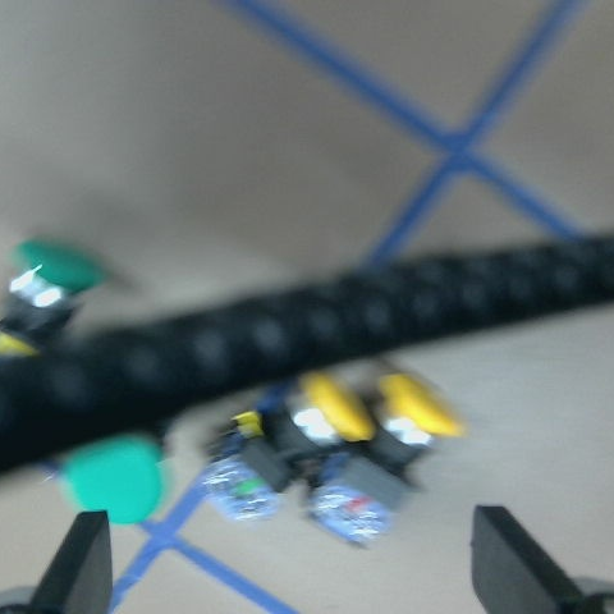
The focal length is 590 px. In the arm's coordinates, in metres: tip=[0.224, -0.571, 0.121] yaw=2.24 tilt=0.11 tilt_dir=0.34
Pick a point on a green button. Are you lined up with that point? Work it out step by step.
Green button: at (62, 265)
Spot straight below the gripper: (276, 370)
Offset right in the image ≈ -0.087 m
Offset up in the image ≈ 0.058 m
Image right, in the arm's axes = (cos(yaw), sin(yaw)) = (cos(2.24), sin(2.24)) = (-0.620, 0.784)
Image up, in the arm's axes = (-sin(yaw), cos(yaw)) = (-0.784, -0.620)
Move = offset right * image right + offset up * image up = -0.087 * (-0.620, 0.784) + 0.058 * (-0.784, -0.620) = (0.008, -0.104) m
Goal = tip + move = (0.224, -0.571) + (0.008, -0.104) = (0.232, -0.675) m
Length of the move = sqrt(0.008^2 + (-0.104)^2) = 0.104 m
Lined up (within 0.02 m)? 0.104 >= 0.02, so no
